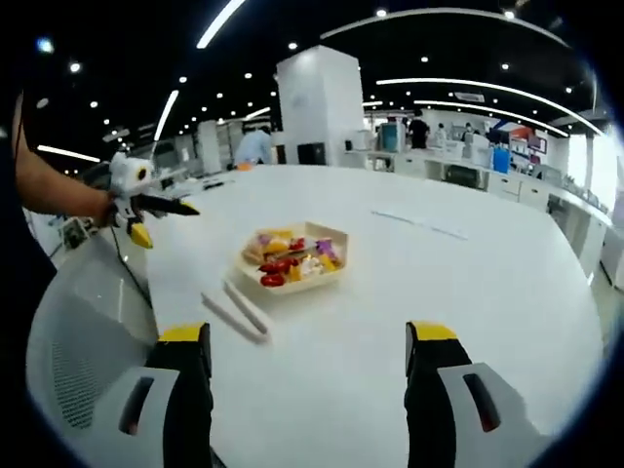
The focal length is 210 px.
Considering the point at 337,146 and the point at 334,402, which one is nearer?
the point at 334,402

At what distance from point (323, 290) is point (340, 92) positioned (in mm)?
3366

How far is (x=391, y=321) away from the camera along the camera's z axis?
239 millimetres

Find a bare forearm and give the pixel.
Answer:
(58,190)

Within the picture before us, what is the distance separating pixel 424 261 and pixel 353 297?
16.5 cm

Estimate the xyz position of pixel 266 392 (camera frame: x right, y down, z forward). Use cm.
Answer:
(-4.4, 16.4, 16.7)

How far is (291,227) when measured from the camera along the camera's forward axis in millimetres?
457

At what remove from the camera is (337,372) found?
18.5 cm

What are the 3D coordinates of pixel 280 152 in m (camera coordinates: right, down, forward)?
(-0.531, -1.563, 3.664)

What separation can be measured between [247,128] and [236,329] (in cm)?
618.1

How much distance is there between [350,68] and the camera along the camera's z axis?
8.669 feet

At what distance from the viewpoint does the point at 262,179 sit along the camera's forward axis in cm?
119.0

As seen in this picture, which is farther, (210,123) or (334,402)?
(210,123)

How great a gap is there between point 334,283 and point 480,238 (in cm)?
39.4

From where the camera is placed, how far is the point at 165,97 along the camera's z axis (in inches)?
115.99

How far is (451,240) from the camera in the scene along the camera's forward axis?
0.396 m

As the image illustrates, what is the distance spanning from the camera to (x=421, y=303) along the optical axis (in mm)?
255

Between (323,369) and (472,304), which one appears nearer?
(323,369)
